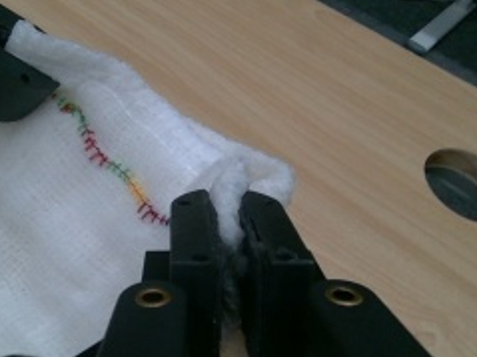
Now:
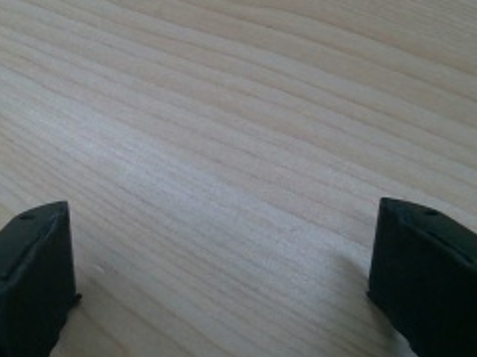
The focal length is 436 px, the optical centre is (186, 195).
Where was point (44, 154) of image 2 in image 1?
out of view
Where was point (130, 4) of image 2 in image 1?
out of view
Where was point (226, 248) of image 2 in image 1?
out of view
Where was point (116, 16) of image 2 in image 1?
out of view
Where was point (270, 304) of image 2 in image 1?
out of view
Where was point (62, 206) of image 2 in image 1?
on the gripper
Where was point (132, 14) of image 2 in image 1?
out of view
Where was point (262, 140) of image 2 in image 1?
out of view
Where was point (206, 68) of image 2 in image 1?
out of view
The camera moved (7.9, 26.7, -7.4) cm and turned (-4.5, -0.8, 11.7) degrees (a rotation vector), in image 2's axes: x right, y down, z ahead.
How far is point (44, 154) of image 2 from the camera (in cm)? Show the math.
In image 1: out of view, so can't triangulate
Depth by eye ~ 12.5 cm
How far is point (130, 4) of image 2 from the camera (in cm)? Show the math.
In image 1: out of view, so can't triangulate
Depth by eye ~ 15.8 cm
